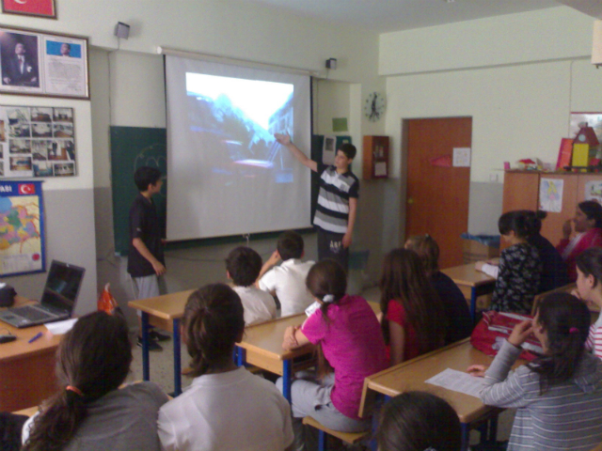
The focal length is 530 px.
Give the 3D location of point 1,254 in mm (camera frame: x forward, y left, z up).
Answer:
(3719, 2100, -201)

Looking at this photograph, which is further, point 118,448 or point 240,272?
point 240,272

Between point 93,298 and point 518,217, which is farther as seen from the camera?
point 93,298

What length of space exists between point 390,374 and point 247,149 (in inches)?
135

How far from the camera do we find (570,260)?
401cm

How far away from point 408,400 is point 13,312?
94.6 inches

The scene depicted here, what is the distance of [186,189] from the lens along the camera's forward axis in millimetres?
4762

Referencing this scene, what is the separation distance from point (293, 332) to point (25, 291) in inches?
96.3

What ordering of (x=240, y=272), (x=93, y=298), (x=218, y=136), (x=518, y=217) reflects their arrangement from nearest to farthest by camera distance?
1. (x=240, y=272)
2. (x=518, y=217)
3. (x=93, y=298)
4. (x=218, y=136)

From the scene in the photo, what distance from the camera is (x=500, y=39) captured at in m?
5.41

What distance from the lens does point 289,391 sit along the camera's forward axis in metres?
2.47

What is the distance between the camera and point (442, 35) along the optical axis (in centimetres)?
584

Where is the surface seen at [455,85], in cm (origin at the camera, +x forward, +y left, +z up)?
(594, -173, 157)

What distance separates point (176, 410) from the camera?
146 centimetres

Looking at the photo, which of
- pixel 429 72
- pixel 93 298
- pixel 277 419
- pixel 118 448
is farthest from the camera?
pixel 429 72

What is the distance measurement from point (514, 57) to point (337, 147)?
6.73 ft

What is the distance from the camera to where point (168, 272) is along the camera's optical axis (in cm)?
482

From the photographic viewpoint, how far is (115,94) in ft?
14.2

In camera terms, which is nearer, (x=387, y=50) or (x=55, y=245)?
(x=55, y=245)

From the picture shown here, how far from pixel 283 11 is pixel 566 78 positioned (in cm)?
284

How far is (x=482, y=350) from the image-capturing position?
8.10 ft

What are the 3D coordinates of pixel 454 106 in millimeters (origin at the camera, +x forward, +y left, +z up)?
(5984, -1734, 1342)

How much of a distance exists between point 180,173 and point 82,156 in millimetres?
895
